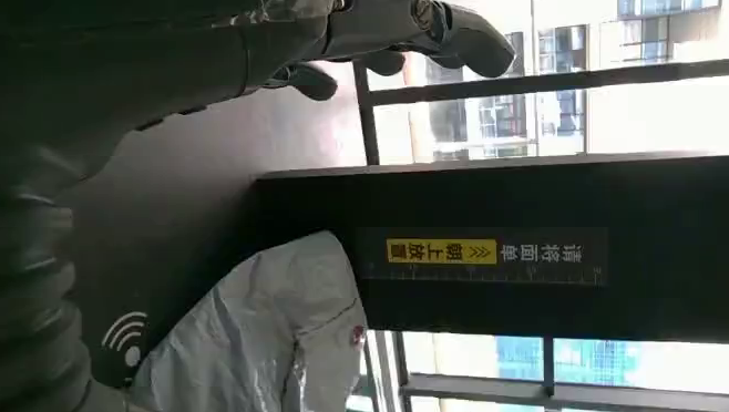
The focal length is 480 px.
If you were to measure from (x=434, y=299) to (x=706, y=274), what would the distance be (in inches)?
7.84

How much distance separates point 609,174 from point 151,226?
0.311m

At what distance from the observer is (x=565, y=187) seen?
33.8 cm

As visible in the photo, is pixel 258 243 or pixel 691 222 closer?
pixel 691 222

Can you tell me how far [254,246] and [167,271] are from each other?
0.379ft

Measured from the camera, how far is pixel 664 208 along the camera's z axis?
31.7cm

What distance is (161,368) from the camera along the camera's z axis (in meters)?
0.299

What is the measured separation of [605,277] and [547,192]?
0.077m

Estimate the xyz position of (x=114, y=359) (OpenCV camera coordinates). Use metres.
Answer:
(-0.140, 0.086, 0.277)

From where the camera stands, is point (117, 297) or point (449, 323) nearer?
point (117, 297)

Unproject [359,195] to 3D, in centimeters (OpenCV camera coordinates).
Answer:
(-0.4, -0.9, 39.5)

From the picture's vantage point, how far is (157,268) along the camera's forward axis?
0.313 meters

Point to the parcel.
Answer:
(264, 359)

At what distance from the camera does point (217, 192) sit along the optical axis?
38.4 centimetres

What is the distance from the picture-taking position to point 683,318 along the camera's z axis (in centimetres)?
32.8

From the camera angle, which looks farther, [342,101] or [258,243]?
[342,101]

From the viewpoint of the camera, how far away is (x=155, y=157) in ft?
1.040

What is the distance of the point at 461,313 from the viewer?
1.279 feet
